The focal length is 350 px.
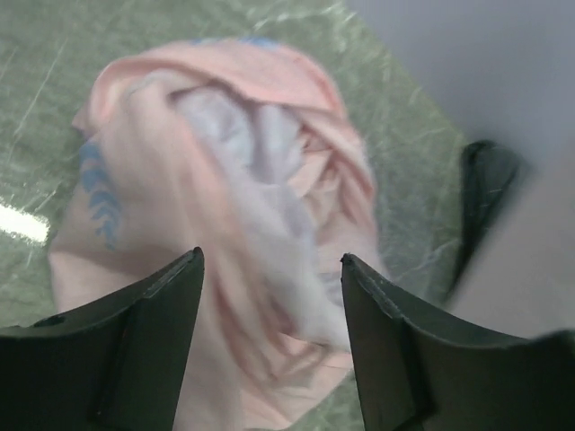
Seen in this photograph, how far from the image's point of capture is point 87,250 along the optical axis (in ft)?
0.749

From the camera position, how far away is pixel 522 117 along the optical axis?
61.8 cm

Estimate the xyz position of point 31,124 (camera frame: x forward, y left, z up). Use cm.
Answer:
(24.9, 18.2, 6.7)

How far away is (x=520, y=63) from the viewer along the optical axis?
52.7 cm

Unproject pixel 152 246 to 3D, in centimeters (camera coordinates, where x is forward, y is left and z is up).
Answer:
(21.1, 8.1, -1.7)

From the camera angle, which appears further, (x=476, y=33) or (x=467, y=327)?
(x=476, y=33)

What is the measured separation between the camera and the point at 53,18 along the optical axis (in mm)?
267

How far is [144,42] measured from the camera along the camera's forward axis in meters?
0.309

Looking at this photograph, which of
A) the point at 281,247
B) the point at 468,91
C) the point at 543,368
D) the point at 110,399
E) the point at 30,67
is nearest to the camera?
the point at 543,368

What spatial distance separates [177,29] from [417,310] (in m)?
0.346

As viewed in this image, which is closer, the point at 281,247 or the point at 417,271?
the point at 281,247

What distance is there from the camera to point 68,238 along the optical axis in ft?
0.754

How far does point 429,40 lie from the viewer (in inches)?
21.00

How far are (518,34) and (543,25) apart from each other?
0.089 feet

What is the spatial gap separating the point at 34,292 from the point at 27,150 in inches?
3.90

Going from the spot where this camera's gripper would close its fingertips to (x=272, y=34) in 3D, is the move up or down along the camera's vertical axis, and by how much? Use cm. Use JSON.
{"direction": "up", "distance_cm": 23.2}

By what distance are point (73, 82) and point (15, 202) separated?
10.2 centimetres

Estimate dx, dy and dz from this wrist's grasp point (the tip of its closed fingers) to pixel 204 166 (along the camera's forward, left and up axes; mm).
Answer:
(50, 40, 47)

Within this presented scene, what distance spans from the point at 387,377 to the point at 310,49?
44.3 centimetres

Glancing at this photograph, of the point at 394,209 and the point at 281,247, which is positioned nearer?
the point at 281,247

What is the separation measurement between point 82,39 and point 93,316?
284mm

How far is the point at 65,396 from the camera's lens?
0.061 m

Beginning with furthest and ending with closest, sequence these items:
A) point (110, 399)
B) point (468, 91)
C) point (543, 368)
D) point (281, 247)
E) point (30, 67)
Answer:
point (468, 91) > point (30, 67) > point (281, 247) > point (110, 399) > point (543, 368)

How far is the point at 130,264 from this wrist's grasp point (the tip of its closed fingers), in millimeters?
119

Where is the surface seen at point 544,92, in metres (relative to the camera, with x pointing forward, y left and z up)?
(0.563, -0.417, 0.202)

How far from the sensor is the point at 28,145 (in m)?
0.245

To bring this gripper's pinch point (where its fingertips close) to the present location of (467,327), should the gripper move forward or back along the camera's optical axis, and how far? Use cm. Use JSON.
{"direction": "back", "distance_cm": 7.3}
